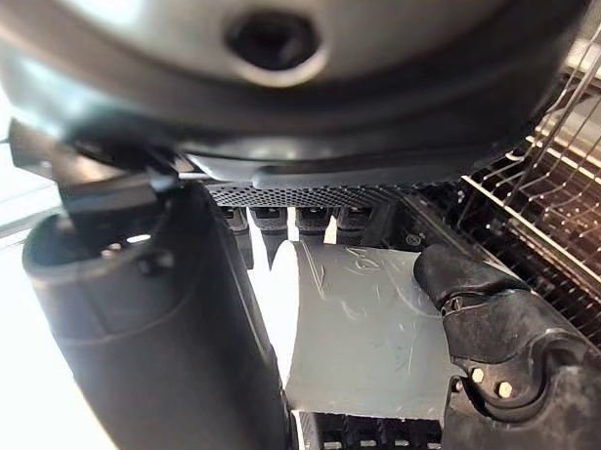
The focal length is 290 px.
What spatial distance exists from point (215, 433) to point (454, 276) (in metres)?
0.09

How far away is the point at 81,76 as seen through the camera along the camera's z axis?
4.2cm

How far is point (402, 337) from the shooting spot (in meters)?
0.10

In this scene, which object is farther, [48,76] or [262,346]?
[262,346]

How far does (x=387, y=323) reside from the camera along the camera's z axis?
10.7cm

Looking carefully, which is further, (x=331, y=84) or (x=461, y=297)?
(x=461, y=297)

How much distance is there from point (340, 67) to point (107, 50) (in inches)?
1.25

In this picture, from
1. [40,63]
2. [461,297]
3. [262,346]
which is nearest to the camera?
[40,63]

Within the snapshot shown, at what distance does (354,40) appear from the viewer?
4.1cm

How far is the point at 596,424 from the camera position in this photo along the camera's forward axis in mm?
64

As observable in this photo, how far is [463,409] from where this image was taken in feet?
0.29

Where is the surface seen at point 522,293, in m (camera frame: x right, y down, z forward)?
(0.068, 0.021, 0.089)

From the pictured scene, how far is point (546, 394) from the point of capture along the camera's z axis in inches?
2.79

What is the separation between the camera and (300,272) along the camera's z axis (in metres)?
0.11

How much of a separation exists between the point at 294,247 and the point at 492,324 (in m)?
0.07

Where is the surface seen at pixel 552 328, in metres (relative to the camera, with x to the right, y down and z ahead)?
(0.067, 0.027, 0.076)

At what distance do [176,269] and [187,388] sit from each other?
0.03 metres

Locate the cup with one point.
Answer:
[364, 325]
